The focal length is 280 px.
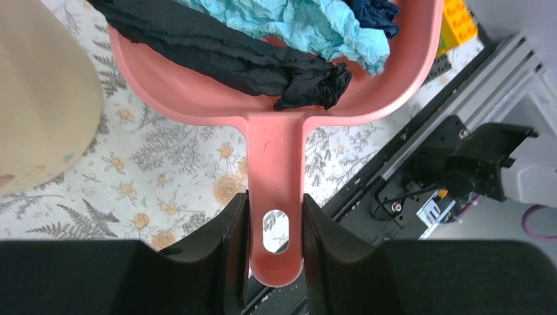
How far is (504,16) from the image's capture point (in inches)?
19.92

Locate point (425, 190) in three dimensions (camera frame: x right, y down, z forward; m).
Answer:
(0.221, 0.046, 0.425)

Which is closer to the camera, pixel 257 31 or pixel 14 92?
pixel 257 31

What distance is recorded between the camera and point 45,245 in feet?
0.113

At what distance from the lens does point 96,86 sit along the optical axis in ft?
1.050

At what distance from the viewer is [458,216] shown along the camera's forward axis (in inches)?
18.30

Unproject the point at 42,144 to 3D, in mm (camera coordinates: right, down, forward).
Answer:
(-183, -13, 215)

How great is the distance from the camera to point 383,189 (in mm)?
430

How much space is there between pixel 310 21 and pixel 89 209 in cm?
35.1

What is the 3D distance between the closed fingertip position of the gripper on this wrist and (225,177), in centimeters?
24.3

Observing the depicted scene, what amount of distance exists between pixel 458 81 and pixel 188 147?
18.24 inches

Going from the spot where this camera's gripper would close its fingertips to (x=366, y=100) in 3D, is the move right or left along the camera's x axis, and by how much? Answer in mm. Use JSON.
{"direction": "right", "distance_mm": 43}

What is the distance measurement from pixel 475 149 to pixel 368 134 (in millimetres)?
144

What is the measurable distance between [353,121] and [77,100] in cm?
25.4

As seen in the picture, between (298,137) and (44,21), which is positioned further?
(44,21)

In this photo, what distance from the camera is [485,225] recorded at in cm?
48.2

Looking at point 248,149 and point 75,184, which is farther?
point 75,184

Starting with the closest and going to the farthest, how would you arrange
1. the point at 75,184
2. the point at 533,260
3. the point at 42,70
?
the point at 533,260, the point at 42,70, the point at 75,184

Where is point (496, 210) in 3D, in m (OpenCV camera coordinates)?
(0.378, 0.088, 0.488)

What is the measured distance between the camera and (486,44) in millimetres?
508

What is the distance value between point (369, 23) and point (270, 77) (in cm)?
4.8

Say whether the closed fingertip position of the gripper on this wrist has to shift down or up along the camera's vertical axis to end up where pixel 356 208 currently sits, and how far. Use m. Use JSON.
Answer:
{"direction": "down", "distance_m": 0.054}

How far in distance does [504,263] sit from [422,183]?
0.447 m

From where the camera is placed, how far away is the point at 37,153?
21.7 centimetres

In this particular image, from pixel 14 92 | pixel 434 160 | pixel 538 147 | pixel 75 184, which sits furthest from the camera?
pixel 434 160

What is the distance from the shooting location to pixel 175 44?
11.8 centimetres

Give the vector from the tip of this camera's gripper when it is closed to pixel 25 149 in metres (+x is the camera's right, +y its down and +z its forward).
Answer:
(-0.176, -0.026, 0.047)
